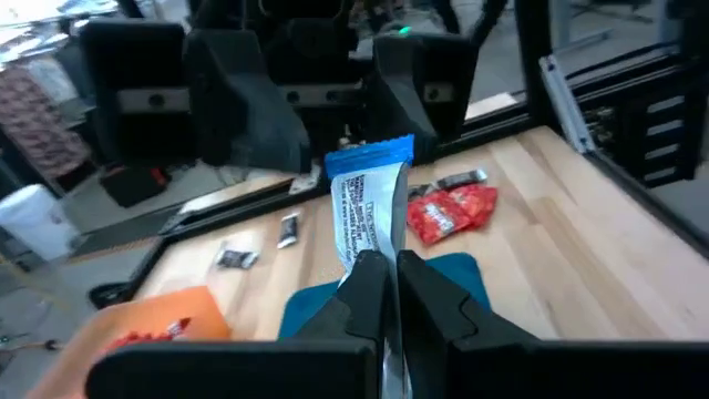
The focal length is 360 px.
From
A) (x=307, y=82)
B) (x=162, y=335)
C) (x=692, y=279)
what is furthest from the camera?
(x=162, y=335)

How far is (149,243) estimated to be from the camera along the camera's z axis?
9.842 feet

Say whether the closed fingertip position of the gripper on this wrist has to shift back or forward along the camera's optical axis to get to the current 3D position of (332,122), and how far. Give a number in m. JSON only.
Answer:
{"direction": "forward", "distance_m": 0.087}

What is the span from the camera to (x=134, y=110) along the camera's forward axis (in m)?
0.157

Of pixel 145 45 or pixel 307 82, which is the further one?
pixel 307 82

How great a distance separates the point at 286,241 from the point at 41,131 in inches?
234.96

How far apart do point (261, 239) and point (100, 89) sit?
475 mm

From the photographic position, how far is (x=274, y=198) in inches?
26.78

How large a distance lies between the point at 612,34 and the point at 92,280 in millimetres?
4713

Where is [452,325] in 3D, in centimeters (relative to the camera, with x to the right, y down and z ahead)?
(1.7, 2.1, 6.3)

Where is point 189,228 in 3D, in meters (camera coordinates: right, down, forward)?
(-0.330, 0.051, 0.704)

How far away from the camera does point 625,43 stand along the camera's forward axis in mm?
2798

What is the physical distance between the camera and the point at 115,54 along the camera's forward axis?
0.144 meters

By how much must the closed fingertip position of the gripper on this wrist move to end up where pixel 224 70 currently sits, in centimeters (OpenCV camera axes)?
(-6.2, -7.1, 3.0)

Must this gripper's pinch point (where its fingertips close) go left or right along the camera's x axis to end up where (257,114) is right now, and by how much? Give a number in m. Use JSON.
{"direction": "left", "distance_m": 0.046}

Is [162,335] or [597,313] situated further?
[162,335]

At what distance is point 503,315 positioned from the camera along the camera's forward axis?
33.2cm

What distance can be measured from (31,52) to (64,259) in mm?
2961

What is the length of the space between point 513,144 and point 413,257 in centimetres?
53.2

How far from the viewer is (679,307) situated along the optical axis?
282mm

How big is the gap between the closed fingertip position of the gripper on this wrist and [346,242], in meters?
0.016

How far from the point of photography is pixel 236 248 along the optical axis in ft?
2.009

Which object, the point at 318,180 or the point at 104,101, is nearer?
the point at 104,101

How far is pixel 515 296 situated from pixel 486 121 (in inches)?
14.67

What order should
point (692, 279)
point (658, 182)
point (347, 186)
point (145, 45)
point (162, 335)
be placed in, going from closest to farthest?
point (347, 186)
point (145, 45)
point (692, 279)
point (162, 335)
point (658, 182)

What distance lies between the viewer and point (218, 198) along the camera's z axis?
0.790 m

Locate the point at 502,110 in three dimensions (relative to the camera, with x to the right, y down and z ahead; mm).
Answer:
(255, -163, 629)
